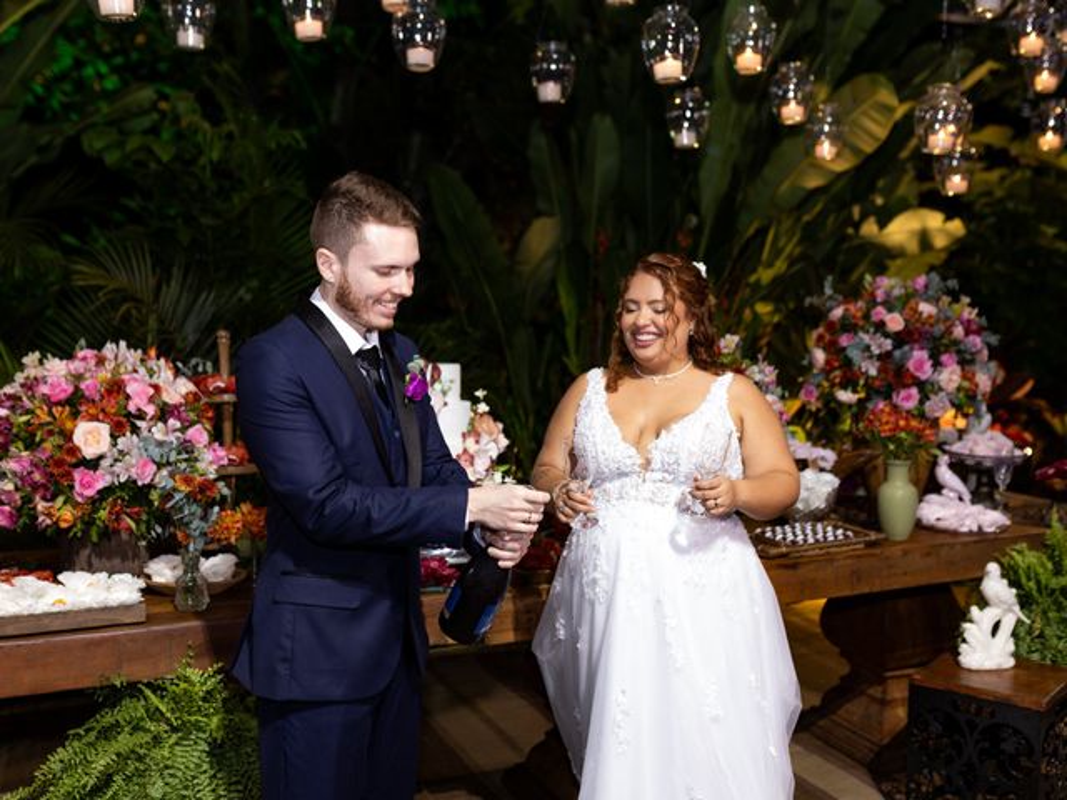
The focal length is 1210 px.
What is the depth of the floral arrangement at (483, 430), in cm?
377.3
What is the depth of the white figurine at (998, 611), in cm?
390.6
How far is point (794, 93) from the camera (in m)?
5.35
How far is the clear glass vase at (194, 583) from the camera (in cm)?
342.0
